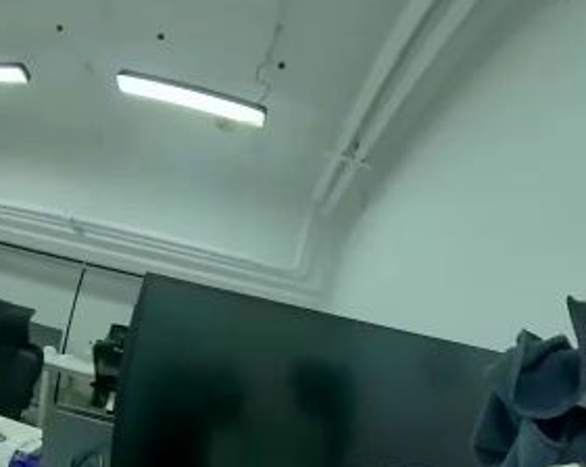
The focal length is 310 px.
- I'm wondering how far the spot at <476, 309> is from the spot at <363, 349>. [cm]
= 84.2
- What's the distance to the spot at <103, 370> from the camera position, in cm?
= 246.5
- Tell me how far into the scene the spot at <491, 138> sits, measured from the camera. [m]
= 1.290
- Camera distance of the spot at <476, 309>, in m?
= 0.993
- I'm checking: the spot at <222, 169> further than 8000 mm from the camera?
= no
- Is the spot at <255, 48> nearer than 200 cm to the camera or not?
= no
